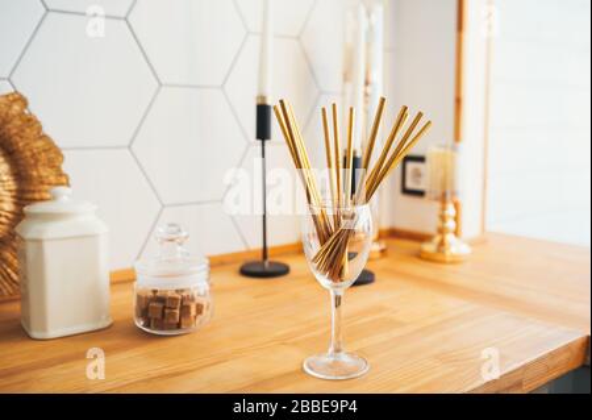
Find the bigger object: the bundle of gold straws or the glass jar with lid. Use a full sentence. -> Going by longest dimension, the larger of the bundle of gold straws and the glass jar with lid is the bundle of gold straws.
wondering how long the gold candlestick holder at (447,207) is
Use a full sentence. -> The true length of the gold candlestick holder at (447,207), not its pixel size, is 19.3cm.
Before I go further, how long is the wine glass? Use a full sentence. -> The real-world length of the wine glass comes to approximately 18.4cm.
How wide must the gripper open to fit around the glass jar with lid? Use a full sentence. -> A gripper closing on the glass jar with lid needs an opening of about 9.0cm.
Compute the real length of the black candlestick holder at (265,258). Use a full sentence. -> The longest side of the black candlestick holder at (265,258) is approximately 26.3cm.
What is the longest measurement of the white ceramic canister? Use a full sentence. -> The estimated length of the white ceramic canister is 17.7cm.
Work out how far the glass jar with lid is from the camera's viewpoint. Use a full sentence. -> From where the picture was taken, the glass jar with lid is about 113.5cm away.
